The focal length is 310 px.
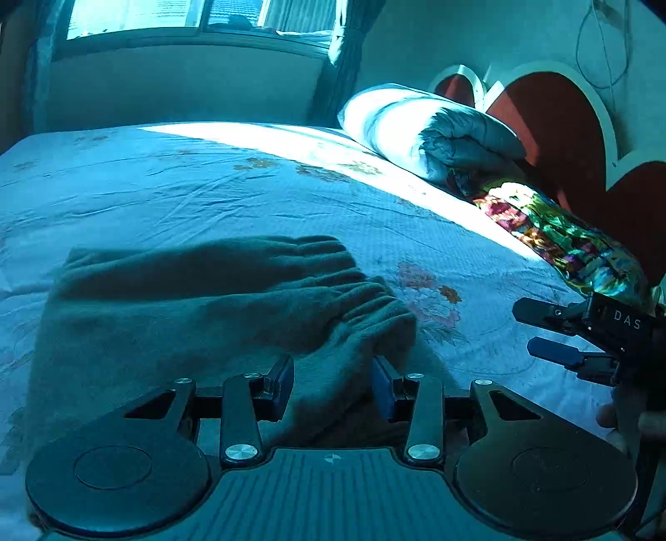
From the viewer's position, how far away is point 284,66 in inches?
56.51

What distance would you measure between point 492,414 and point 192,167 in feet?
2.191

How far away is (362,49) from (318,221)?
5.377 ft

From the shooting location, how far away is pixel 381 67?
1558 millimetres

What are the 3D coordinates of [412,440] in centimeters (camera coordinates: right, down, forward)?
(1.9, 3.6, 6.6)

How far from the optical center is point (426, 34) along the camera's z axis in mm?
1346

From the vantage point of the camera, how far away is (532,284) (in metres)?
0.495

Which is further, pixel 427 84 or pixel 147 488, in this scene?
pixel 427 84

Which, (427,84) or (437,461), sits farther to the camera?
(427,84)

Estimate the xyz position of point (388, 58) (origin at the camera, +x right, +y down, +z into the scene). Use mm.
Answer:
(351, -1438, 1537)

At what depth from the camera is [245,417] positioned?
7.6 cm

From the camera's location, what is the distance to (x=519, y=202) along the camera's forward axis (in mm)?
728

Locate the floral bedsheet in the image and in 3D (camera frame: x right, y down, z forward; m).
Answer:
(208, 178), at (-0.235, -0.208, 0.530)

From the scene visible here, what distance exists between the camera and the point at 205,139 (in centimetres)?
78.7

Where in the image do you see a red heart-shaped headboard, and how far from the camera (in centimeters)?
(558,132), 83.8 centimeters

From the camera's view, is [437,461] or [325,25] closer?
[437,461]

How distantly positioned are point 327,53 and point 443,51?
68.8cm

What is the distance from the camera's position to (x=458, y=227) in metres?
0.612

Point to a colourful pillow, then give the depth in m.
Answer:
(558, 236), 0.631 m

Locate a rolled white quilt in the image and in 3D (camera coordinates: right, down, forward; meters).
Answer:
(421, 128), at (0.247, -0.448, 0.767)

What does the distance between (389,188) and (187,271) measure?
23.23 inches
